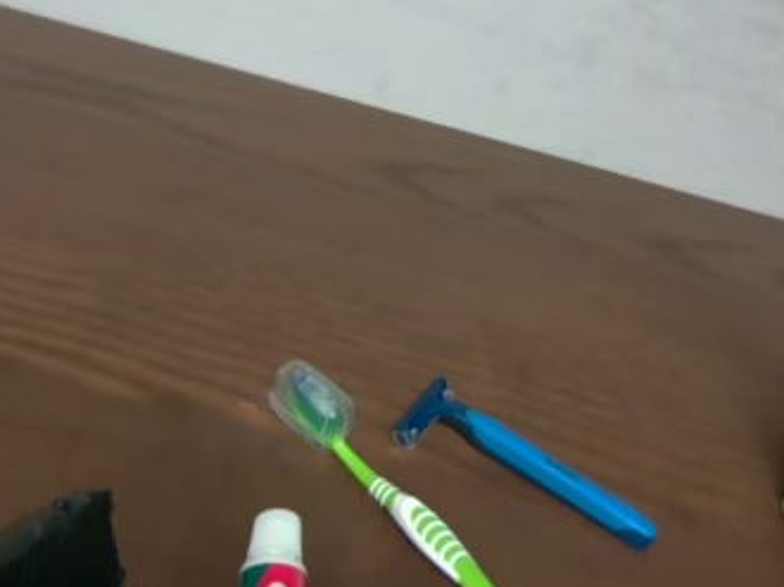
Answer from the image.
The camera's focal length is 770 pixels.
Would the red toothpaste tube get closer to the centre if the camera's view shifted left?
yes
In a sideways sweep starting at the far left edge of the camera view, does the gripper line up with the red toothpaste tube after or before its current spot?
before
